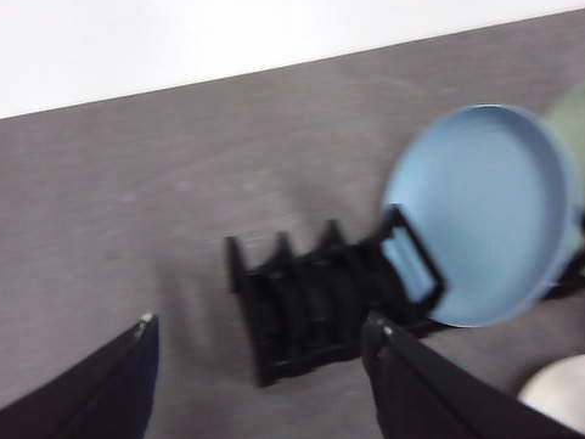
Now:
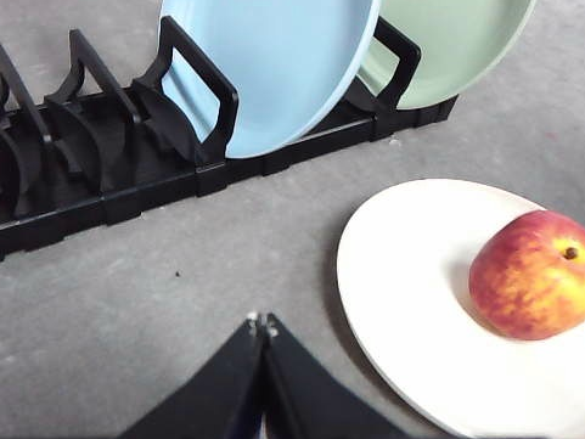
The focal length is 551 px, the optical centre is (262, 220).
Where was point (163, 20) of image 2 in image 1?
[393, 206]
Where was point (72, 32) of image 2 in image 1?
[329, 222]
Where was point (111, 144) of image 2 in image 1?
[347, 297]
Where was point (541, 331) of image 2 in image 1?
out of view
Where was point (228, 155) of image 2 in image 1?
[434, 319]
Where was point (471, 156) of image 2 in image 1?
out of view
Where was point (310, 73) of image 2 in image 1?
[507, 273]
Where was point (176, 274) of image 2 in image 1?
hidden
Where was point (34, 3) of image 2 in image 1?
[290, 151]
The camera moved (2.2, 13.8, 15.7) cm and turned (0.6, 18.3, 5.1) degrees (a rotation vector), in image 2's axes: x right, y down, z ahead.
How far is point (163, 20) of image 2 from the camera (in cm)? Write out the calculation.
In image 1: (393, 206)
Lens distortion: small
Without the rotation = (393, 206) rotated by (-0.6, -18.3, -5.1) degrees = (213, 209)
Parallax in y = 209 − 20 = 189 px
Pixels from centre = 209 − 220 = -11 px
Depth = (focal length × move down − pixels from centre × move ahead) / parallax = (551 × 13.8 − (-11) × 15.7) / 189 = (7603.8 − (-172.7)) / 189 = 7776.5 / 189 = 41.1 cm
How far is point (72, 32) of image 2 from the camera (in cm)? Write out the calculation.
In image 1: (329, 222)
Lens distortion: small
Without the rotation = (329, 222) rotated by (-0.6, -18.3, -5.1) degrees = (152, 230)
Parallax in y = 230 − 32 = 198 px
Pixels from centre = 230 − 220 = 10 px
Depth = (focal length × move down − pixels from centre × move ahead) / parallax = (551 × 13.8 − 10 × 15.7) / 198 = (7603.8 − 157) / 198 = 7446.8 / 198 = 37.6 cm
